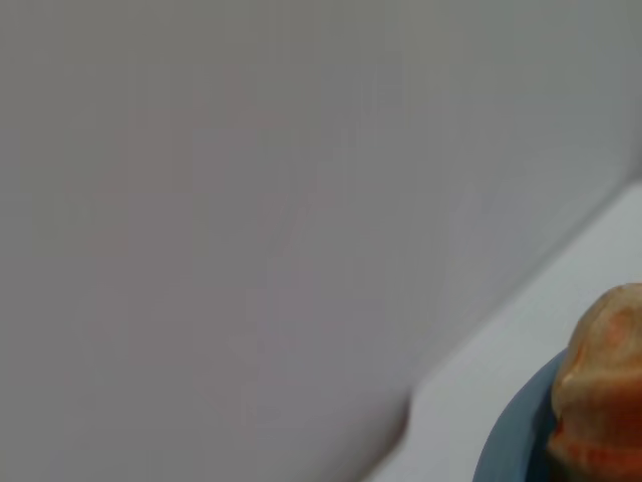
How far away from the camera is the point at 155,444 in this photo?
0.951 feet

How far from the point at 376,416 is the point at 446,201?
152mm

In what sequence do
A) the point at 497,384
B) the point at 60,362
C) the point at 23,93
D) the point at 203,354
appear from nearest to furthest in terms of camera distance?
the point at 23,93
the point at 60,362
the point at 203,354
the point at 497,384

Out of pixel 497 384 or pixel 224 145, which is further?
pixel 497 384

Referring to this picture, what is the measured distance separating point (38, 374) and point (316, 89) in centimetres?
17.1

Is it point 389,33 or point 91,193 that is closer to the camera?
point 91,193

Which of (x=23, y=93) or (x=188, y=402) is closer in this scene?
(x=23, y=93)

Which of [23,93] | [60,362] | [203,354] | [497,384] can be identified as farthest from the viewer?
[497,384]

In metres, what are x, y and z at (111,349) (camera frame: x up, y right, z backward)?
(-0.044, -0.084, -0.256)

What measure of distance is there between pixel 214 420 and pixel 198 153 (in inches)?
5.50

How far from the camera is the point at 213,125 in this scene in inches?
10.12

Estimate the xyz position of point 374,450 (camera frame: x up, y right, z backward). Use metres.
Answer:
(-0.140, 0.041, -0.417)

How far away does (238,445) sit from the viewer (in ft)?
1.089

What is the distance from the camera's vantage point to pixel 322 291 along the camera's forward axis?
1.106ft

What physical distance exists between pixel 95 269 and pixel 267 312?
9.8 cm

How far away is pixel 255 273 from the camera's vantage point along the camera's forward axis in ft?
0.978

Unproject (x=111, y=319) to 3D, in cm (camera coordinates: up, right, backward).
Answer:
(-3.1, -8.3, -25.2)

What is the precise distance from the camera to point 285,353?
0.332 m

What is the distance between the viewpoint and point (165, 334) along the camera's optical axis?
272 mm

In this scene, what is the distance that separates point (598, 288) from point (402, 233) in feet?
0.809

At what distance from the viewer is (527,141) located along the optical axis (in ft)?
1.471

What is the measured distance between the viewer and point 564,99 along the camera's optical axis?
1.569 feet

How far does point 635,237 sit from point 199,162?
0.477 metres
